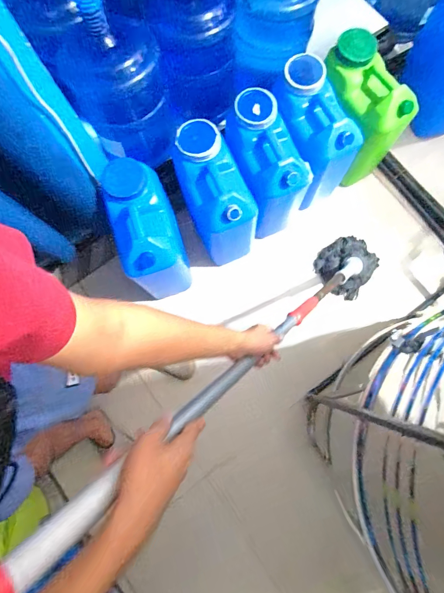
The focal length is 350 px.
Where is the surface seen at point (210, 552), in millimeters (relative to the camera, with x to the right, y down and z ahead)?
(-37, 895, 1263)

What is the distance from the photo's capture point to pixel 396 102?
92.4 centimetres

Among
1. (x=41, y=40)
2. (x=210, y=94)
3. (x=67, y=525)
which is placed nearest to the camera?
(x=67, y=525)

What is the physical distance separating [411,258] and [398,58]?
78.3 centimetres

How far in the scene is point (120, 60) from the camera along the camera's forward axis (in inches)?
32.04

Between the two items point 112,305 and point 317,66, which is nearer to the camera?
point 112,305

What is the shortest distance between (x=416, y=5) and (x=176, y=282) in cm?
131.5

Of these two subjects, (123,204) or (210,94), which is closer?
(123,204)

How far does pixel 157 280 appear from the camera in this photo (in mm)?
1027

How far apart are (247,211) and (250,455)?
2.707 feet

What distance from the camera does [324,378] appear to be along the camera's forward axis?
118.4cm

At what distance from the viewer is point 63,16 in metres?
0.842

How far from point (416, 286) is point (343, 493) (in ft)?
2.410

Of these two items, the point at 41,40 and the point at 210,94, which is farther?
the point at 210,94

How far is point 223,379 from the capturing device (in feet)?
1.679

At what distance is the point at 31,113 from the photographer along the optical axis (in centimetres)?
76.4

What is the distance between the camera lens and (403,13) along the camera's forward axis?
4.006ft

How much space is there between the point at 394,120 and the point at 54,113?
34.87 inches

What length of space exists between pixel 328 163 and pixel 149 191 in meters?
0.531

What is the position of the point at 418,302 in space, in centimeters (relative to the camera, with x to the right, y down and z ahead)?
(69.9, 2.0, 121.3)

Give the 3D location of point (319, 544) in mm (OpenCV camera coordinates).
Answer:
(311, 784, 1126)

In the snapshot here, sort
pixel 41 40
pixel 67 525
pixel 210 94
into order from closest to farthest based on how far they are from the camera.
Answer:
pixel 67 525 < pixel 41 40 < pixel 210 94

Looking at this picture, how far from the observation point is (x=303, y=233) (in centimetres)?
127.8
